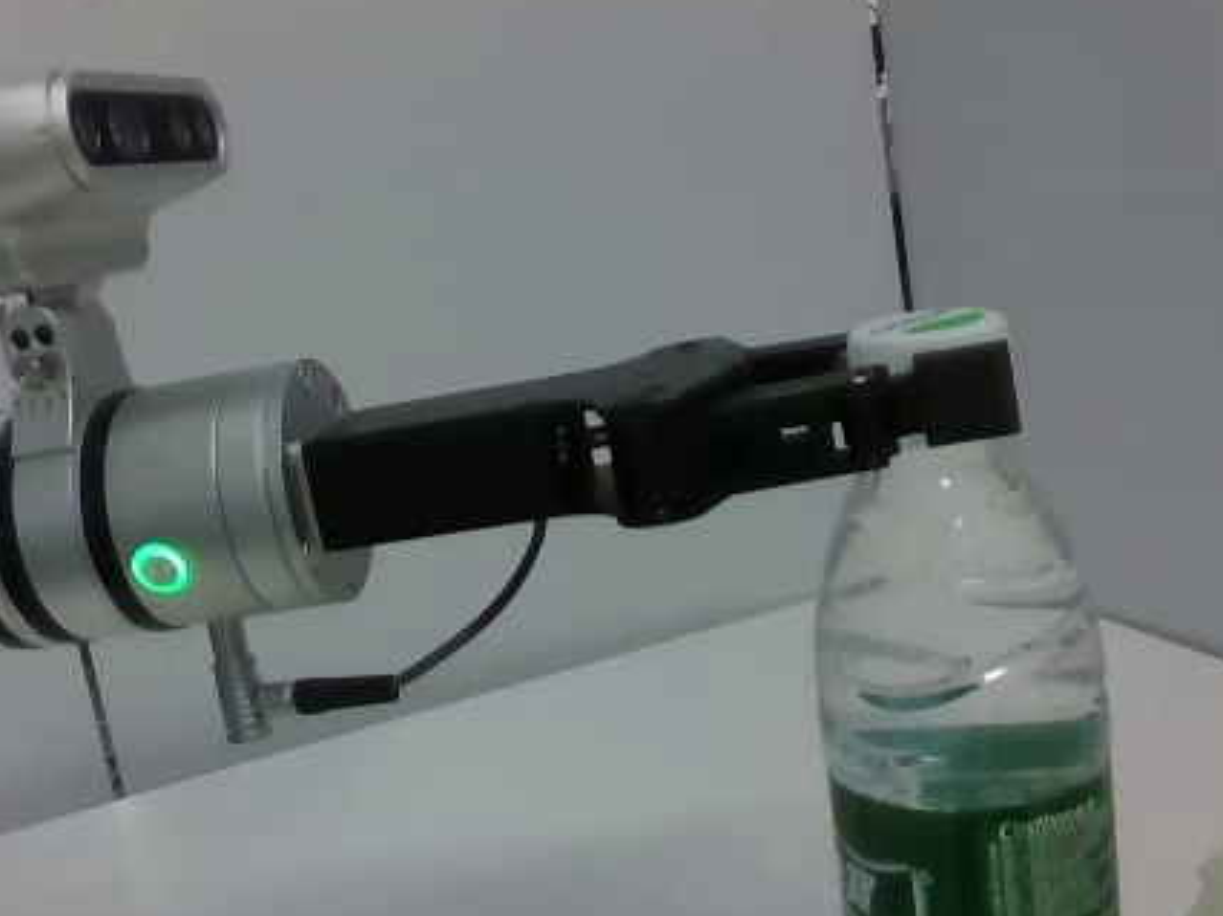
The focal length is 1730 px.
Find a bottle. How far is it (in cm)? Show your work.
Position in the image: (960, 656)
Opposite edges: (834, 802), (1109, 784)
Size in the image = √((1109 − 834)² + (802 − 784)²) = 276 px
True size ≈ 6.0 cm
Distance = focal length × true size ÷ size in the image = 1730 × 6.0 ÷ 276 = 37.6 cm
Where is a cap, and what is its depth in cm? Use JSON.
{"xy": [891, 340], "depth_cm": 37.1}
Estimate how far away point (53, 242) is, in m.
0.400
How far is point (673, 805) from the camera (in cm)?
64.4
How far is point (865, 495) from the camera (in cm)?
38.6
